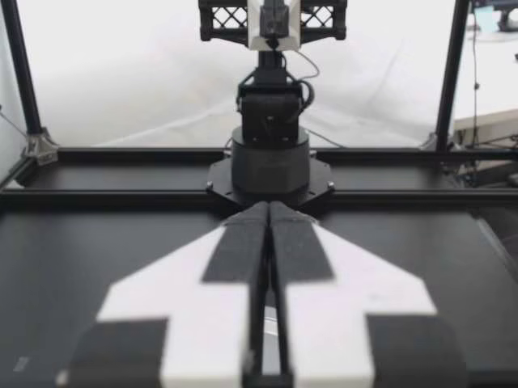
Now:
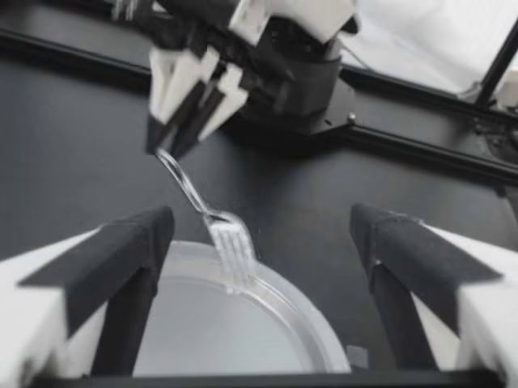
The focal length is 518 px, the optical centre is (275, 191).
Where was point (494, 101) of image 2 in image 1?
[451, 144]
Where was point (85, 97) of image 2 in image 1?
[113, 223]
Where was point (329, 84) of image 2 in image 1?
[305, 163]
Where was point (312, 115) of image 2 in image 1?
[298, 190]
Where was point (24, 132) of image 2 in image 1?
[72, 259]
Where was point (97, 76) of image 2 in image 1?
[119, 206]
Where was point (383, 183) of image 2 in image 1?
[370, 229]
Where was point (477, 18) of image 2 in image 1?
[417, 84]
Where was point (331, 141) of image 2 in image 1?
[320, 208]
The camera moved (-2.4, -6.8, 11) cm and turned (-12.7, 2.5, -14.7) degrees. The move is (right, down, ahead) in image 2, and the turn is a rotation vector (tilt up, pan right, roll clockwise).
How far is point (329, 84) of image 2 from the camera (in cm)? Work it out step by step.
In image 1: (305, 163)
Lens distortion: small
Corrected for the turn = (305, 163) rotated by (12.7, -2.5, 14.7) degrees = (305, 52)
Shift in y = 52 - 84 = -32 px
Pixels from centre = 52 - 191 = -139 px
Depth = (focal length * move down - pixels from centre * move ahead) / shift = (518 * (-6.8) - (-139) * 11) / (-32) = (-3522.4 - (-1529)) / (-32) = -1993.4 / (-32) = 62.3 cm
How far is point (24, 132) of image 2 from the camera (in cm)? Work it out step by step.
In image 1: (72, 259)
Lens distortion: small
Corrected for the turn = (72, 259) rotated by (12.7, -2.5, 14.7) degrees = (48, 87)
Shift in y = 87 - 132 = -45 px
Pixels from centre = 87 - 191 = -104 px
Depth = (focal length * move down - pixels from centre * move ahead) / shift = (518 * (-6.8) - (-104) * 11) / (-45) = (-3522.4 - (-1144)) / (-45) = -2378.4 / (-45) = 52.9 cm
